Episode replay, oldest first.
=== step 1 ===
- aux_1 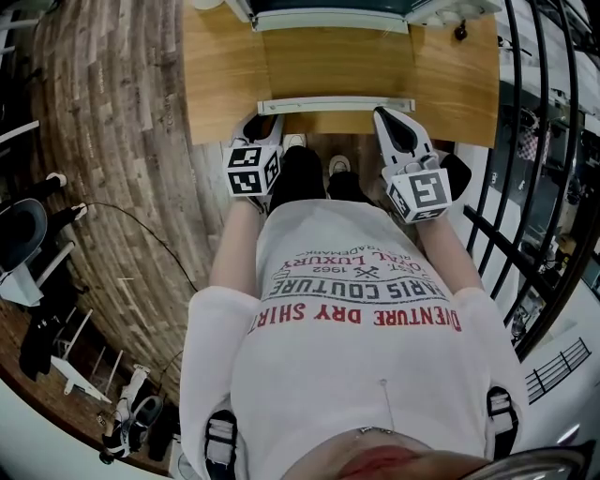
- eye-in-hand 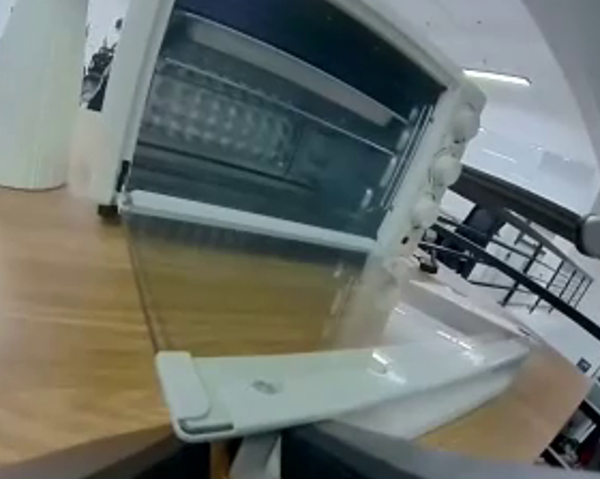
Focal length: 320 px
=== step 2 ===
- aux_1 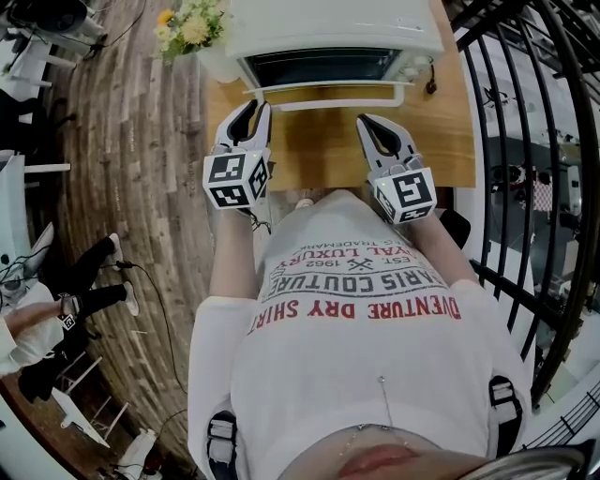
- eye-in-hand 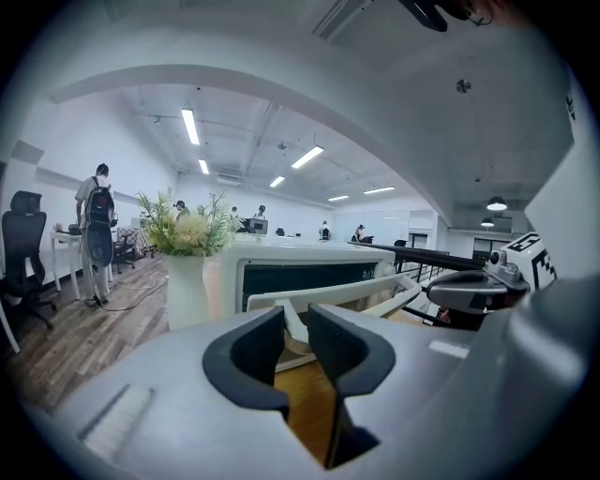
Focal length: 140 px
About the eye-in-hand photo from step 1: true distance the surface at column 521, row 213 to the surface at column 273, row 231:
939 mm
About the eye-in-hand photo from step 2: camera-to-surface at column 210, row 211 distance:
242 mm
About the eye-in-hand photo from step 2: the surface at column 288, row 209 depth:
5755 mm
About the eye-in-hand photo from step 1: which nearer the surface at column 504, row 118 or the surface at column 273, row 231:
the surface at column 273, row 231
